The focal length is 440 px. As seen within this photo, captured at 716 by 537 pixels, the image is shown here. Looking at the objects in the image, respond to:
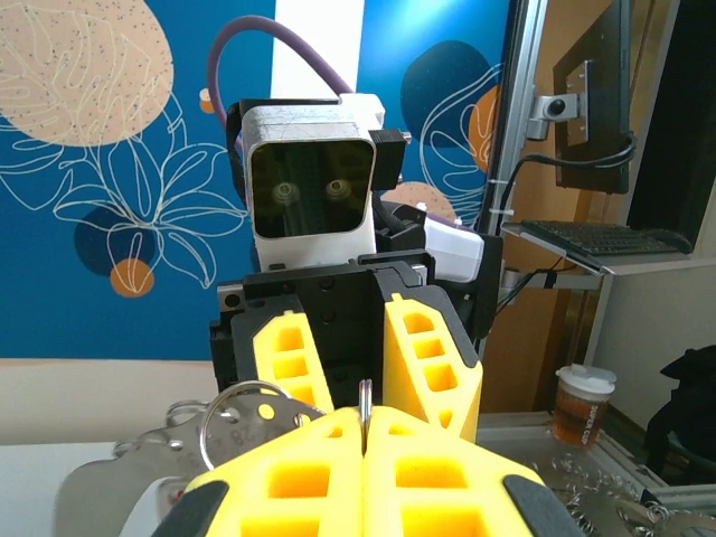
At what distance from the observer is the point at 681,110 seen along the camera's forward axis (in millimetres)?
1722

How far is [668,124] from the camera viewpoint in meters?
1.77

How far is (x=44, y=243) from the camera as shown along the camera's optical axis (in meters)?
0.62

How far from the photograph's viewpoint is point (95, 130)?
599 mm

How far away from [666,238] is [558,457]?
441mm

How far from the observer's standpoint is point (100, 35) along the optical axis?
573 millimetres

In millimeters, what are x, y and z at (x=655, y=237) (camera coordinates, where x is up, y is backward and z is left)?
(55, -793, -539)

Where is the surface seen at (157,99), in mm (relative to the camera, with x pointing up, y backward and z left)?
(233, -603, 278)

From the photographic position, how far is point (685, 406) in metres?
1.50

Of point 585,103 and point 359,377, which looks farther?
point 585,103

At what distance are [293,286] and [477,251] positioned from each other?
34.0 centimetres

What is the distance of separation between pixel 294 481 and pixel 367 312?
115mm

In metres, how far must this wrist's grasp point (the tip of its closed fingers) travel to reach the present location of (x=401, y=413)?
0.01

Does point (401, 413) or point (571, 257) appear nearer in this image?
point (401, 413)

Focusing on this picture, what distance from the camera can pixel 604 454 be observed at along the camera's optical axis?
0.78m

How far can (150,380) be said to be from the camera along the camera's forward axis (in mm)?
695

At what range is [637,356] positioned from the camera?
2275 mm

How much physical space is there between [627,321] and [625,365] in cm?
23.4

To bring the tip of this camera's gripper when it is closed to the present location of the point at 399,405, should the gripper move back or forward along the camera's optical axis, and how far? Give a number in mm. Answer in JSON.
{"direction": "forward", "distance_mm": 61}

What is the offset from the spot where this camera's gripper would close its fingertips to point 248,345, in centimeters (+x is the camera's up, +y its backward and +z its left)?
(0.9, -5.4, 3.8)

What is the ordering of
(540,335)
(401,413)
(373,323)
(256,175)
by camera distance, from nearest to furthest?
1. (401,413)
2. (256,175)
3. (373,323)
4. (540,335)

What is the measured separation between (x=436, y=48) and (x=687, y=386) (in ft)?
5.10

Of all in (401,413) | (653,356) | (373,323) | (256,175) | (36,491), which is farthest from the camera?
(653,356)

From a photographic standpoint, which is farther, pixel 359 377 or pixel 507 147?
pixel 507 147

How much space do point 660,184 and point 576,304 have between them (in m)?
1.11

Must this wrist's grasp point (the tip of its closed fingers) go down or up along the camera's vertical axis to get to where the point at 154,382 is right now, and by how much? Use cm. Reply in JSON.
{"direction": "down", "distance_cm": 14.7}

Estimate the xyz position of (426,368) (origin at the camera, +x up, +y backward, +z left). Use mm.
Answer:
(-33, -144, -22)
